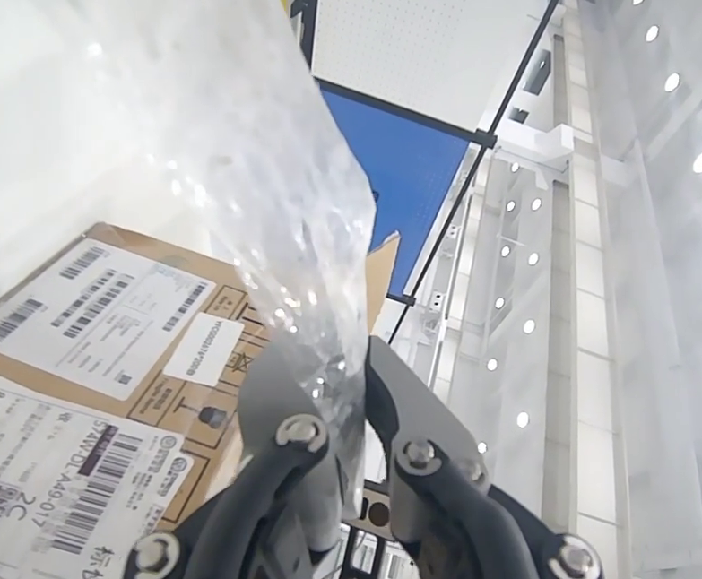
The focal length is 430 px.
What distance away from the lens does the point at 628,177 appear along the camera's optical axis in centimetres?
624.0

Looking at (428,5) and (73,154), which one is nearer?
(73,154)

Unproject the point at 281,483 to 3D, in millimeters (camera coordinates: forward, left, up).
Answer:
(79, 13, -37)

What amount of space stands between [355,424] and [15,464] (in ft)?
0.559

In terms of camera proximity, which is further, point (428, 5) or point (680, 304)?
point (680, 304)

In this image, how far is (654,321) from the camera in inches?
210.78

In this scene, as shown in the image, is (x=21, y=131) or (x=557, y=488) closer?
(x=21, y=131)

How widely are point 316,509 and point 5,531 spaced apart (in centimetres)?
16.1

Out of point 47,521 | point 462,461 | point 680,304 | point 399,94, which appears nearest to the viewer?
point 462,461

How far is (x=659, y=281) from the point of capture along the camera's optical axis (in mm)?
5412

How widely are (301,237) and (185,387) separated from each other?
16.2cm

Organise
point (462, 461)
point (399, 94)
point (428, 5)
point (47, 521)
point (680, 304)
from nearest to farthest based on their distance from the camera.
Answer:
1. point (462, 461)
2. point (47, 521)
3. point (428, 5)
4. point (399, 94)
5. point (680, 304)

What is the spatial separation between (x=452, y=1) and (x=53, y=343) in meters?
2.234

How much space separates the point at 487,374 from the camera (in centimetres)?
728.3

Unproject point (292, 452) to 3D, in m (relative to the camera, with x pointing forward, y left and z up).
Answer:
(0.086, 0.012, -0.033)

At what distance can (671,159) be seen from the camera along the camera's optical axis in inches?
218.22

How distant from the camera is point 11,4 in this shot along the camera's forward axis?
20.0cm

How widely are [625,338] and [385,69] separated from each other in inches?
208.66

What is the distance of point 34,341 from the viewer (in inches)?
8.95

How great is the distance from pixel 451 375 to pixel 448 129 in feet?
18.399

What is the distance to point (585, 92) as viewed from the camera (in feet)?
23.247

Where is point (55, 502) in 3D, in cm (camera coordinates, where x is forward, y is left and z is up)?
(17.3, 12.8, -9.1)

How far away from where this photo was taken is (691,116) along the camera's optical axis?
17.088 feet
